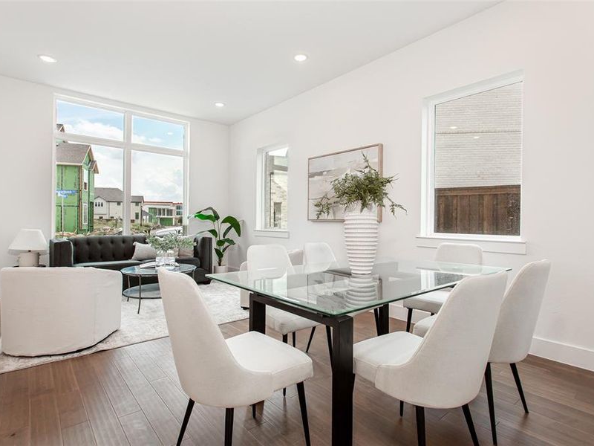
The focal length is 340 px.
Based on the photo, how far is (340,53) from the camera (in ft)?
12.6

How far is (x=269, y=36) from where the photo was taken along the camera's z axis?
11.4 feet

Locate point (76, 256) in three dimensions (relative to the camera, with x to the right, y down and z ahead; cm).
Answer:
(-314, 47, 474)

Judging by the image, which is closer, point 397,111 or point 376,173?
point 376,173

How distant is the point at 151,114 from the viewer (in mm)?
5778

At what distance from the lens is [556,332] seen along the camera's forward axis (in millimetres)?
2652

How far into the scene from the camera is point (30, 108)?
15.2 feet

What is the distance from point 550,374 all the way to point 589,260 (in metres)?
0.86

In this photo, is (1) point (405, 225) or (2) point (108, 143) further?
(2) point (108, 143)

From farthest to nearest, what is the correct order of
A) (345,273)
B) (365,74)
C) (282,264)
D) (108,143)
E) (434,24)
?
(108,143) > (365,74) > (434,24) > (282,264) > (345,273)

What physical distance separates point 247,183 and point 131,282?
8.55 ft

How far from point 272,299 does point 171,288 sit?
0.61 metres

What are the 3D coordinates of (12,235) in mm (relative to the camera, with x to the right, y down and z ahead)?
(-3863, 166, 4499)

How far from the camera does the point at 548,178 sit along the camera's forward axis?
2686mm

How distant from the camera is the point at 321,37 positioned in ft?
11.5

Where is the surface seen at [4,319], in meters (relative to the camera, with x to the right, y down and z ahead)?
(-2.15, 0.71, 2.43)

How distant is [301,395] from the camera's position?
152 centimetres

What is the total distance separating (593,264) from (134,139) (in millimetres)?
6098

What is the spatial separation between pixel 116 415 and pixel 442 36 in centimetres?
406

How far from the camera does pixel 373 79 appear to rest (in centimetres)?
401

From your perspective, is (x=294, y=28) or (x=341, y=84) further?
(x=341, y=84)

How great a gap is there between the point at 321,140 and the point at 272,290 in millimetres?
3452

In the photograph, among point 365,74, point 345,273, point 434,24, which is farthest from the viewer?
point 365,74
